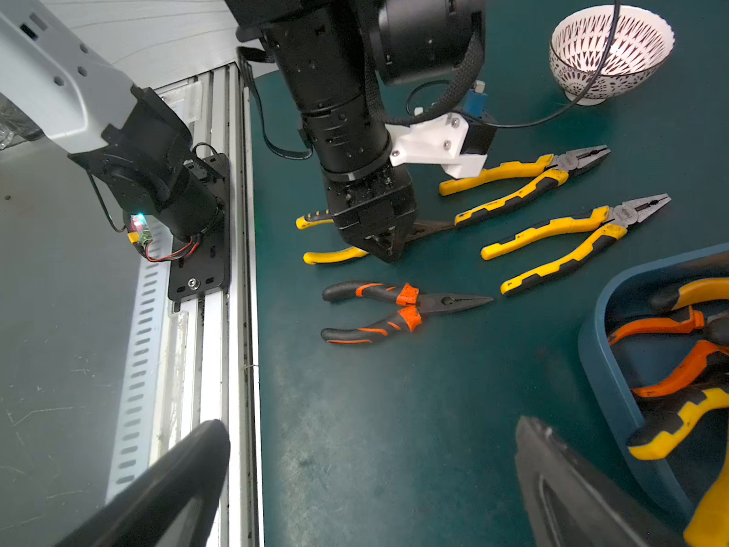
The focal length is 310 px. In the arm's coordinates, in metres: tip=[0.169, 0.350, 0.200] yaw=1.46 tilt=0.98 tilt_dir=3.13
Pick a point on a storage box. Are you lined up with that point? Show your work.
Storage box: pixel (598, 369)
Spot straight below the gripper: (397, 448)
Error right in the image ≈ 0.150 m
Error up in the image ≈ 0.048 m
Image right, in the arm's axes = (cos(yaw), sin(yaw)) = (cos(1.46), sin(1.46)) = (0.111, 0.994)
Image up, in the arm's axes = (-sin(yaw), cos(yaw)) = (-0.994, 0.111)
Move = error right × image right + error up × image up = 0.150 × (0.111, 0.994) + 0.048 × (-0.994, 0.111) = (-0.031, 0.154) m
New position = tip + move = (0.169, 0.350) + (-0.031, 0.154) = (0.138, 0.504) m
Length of the move = √((-0.031)² + 0.154²) = 0.157 m
Lined up (within 0.02 m)? 0.157 ≥ 0.02, so no
